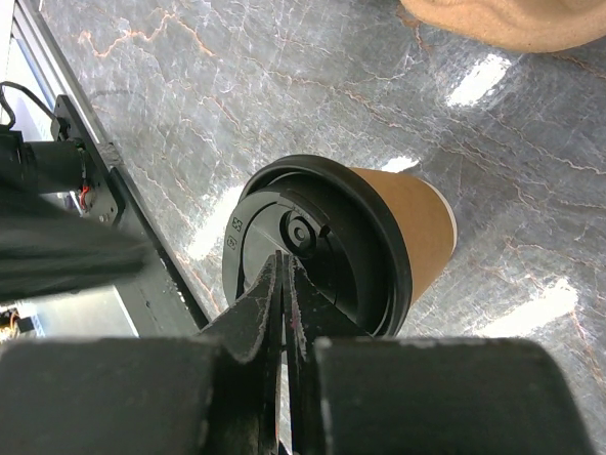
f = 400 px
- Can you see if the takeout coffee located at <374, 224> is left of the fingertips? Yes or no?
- No
